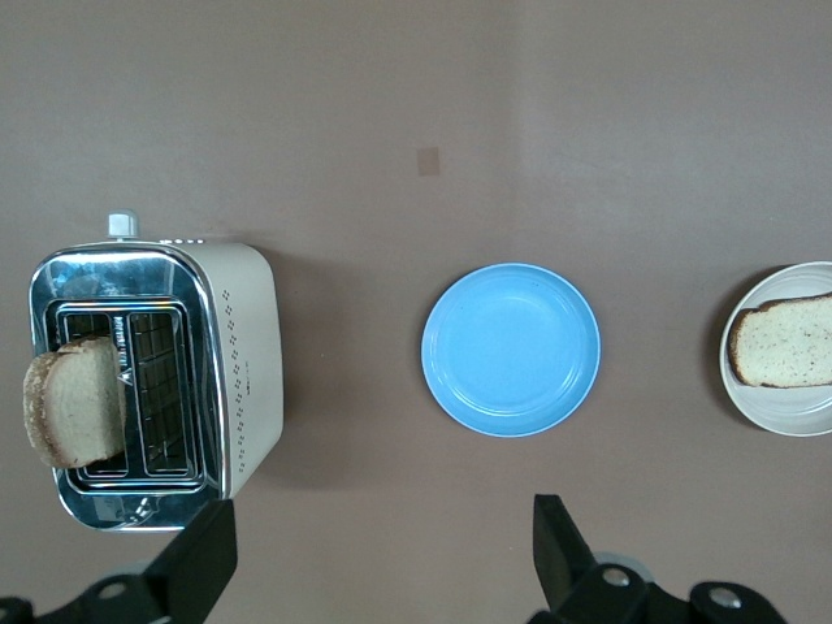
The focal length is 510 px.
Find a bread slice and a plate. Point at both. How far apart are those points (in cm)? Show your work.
Bread slice: pixel (778, 341), depth ≈ 55.4 cm
Plate: pixel (510, 341), depth ≈ 57.4 cm
Offset across the image ≈ 29.5 cm
Depth offset = 57.4 - 55.4 = 2.0 cm
Straight-line distance = sqrt(offset across the image^2 + depth offset^2) = sqrt(29.5^2 + 2.0^2) = 29.6 cm
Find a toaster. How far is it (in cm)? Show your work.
Pixel: (186, 308)
Opposite edges: (150, 242), (167, 529)
Span in pixels = sqrt((167 - 150)^2 + (529 - 242)^2) = 288 px
Real span ≈ 24.5 cm
Distance from the camera = focal length * real span / span in pixels = 510 * 24.5 / 288 = 43.4 cm
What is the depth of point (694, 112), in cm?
53.7
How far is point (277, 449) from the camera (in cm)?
60.7
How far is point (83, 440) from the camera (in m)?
0.399
